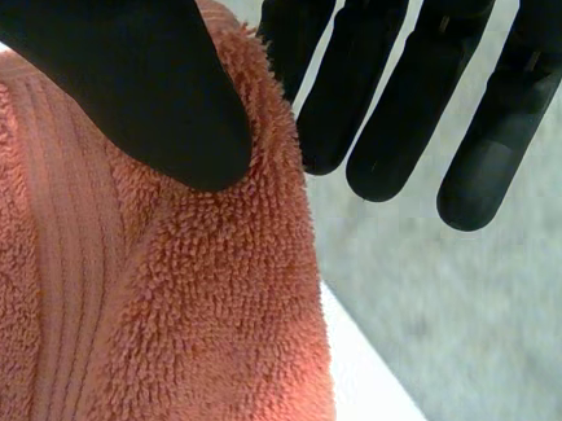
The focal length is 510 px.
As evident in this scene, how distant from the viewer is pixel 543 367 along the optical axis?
60.6cm

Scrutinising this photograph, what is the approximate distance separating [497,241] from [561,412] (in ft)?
0.721

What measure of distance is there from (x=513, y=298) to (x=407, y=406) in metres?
0.194

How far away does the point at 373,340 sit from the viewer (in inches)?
27.82

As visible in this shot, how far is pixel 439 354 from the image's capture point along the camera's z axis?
0.665m

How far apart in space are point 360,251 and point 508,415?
11.09 inches

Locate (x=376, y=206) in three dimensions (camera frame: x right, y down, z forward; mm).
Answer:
(134, -5, 713)

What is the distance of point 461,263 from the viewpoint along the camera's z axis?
0.656 m

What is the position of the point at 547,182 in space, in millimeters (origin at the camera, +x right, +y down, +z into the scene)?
(330, -35, 612)

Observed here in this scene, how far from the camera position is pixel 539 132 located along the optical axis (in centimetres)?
61.8

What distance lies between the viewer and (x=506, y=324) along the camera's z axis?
2.060ft

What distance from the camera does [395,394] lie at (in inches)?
25.59

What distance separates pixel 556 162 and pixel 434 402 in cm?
34.7

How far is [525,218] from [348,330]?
0.271 m

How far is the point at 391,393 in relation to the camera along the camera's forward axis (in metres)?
0.646

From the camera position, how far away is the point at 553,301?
604 millimetres

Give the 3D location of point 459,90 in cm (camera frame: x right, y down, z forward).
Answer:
(23.7, -16.0, 66.6)

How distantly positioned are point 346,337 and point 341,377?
0.321 feet
